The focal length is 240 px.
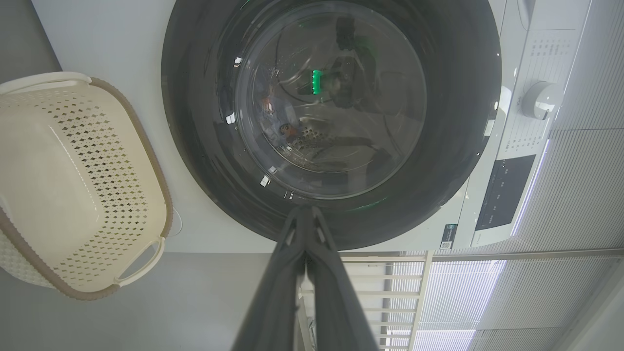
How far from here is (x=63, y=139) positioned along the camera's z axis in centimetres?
39.6

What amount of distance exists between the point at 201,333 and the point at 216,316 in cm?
9.5

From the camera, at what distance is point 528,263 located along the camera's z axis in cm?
72.2

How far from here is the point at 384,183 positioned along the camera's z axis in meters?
0.409

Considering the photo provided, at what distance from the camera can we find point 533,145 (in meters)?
0.392

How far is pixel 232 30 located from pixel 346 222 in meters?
0.346

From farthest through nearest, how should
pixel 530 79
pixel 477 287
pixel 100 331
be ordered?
pixel 477 287, pixel 100 331, pixel 530 79

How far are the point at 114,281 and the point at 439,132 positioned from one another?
0.545 metres

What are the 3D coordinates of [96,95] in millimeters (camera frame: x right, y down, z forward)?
(-342, -148, 352)

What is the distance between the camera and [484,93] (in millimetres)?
307

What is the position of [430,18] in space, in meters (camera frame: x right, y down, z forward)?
(0.146, -0.218, 0.292)

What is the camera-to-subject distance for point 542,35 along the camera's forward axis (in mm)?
312

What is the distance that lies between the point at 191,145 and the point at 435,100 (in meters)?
0.377

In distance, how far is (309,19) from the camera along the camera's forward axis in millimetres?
330

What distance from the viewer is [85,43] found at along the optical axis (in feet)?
1.151

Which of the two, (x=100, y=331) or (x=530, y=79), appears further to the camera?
(x=100, y=331)

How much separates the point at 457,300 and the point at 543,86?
0.756 metres

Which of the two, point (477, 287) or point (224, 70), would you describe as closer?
point (224, 70)

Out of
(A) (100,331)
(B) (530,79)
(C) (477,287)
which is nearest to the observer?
(B) (530,79)

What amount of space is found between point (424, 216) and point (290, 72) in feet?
1.055

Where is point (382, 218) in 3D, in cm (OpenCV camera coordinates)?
(12.0, 5.2, 41.8)

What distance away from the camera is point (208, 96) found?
0.348 meters

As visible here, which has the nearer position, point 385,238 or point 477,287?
point 385,238
